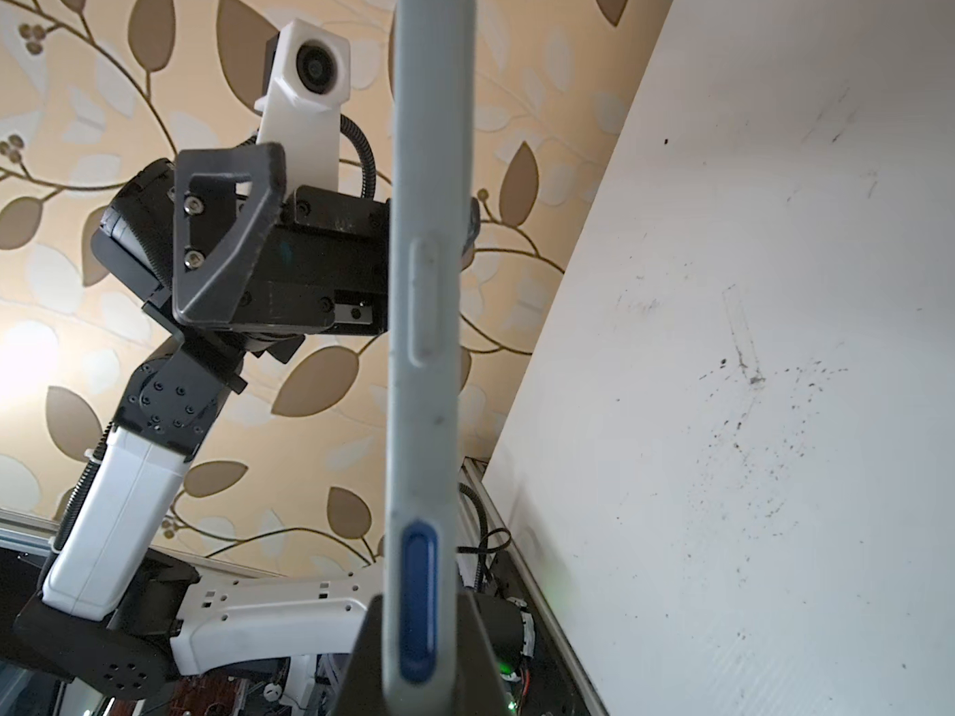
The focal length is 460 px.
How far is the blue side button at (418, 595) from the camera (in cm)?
6.3
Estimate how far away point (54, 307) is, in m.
0.611
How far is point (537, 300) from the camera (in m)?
0.715
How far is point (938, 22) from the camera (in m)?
0.271
